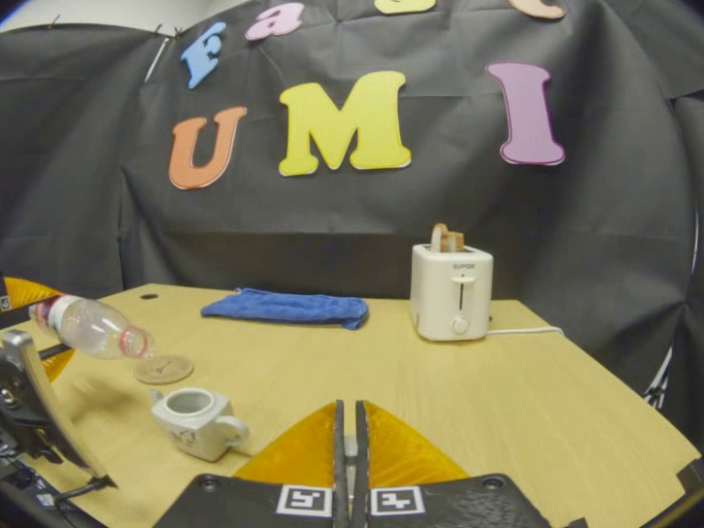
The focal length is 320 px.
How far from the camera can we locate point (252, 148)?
0.832 metres

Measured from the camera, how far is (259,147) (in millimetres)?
825

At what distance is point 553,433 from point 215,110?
1256 mm

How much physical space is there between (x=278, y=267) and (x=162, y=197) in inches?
22.26

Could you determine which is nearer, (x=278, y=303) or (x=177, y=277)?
(x=278, y=303)

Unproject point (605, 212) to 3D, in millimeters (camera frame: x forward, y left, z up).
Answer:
(526, -586, 139)

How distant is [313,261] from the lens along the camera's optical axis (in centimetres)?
79.9

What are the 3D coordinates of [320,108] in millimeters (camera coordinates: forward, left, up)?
(759, 87, 494)

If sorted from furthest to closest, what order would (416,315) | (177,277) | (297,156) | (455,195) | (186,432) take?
(177,277)
(297,156)
(455,195)
(416,315)
(186,432)

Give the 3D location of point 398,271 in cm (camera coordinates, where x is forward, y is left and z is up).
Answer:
(74.2, -11.3, -2.0)

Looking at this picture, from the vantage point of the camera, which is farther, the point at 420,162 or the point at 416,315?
the point at 420,162

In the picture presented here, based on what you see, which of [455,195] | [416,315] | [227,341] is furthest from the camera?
[455,195]

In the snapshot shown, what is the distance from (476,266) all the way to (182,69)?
4.666ft

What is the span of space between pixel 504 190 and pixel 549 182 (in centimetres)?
11.3

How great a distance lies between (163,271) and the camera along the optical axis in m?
0.967

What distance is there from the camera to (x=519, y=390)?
0.319 metres

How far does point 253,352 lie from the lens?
46.5 cm

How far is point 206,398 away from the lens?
22.9 centimetres

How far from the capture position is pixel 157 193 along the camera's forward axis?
3.076 feet

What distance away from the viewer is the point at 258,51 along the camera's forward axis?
0.814 metres

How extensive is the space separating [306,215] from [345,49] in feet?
1.984

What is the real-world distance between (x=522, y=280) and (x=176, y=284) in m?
1.074

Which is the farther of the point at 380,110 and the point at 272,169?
the point at 272,169
